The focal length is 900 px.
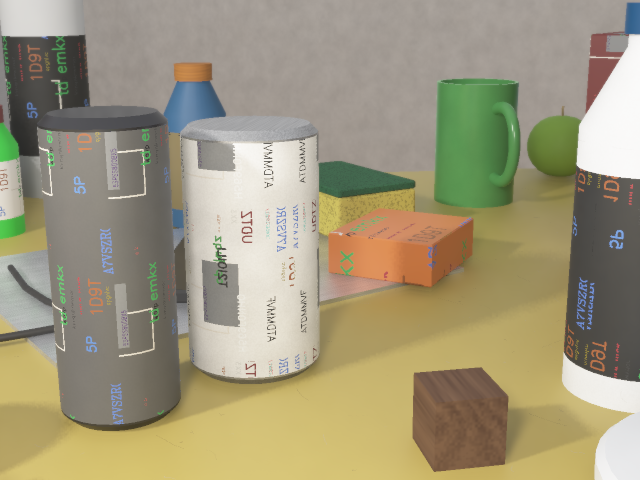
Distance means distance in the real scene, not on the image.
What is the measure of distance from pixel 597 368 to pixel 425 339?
0.356 ft

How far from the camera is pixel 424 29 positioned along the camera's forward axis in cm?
337.7

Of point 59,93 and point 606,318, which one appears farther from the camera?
point 59,93

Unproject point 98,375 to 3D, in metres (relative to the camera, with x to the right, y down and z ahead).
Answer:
(-0.092, 0.056, 0.374)

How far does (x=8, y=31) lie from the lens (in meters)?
0.821

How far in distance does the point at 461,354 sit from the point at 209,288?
13.9 cm

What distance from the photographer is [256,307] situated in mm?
418

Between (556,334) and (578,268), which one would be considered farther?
(556,334)

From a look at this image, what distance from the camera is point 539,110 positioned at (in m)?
3.186

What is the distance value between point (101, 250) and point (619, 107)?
0.224 metres

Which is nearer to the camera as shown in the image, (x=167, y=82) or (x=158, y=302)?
(x=158, y=302)

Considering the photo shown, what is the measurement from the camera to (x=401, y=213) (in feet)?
2.121

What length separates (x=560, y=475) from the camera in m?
0.347

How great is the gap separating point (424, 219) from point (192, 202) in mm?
249

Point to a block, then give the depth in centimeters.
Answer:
[459,419], 34.6 centimeters

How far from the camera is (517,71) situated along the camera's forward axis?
3202 mm

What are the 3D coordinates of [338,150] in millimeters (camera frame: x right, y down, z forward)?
(77, -371, 3718)

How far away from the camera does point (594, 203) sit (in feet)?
1.284

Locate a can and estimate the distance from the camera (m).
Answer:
(111,263), 0.362 m
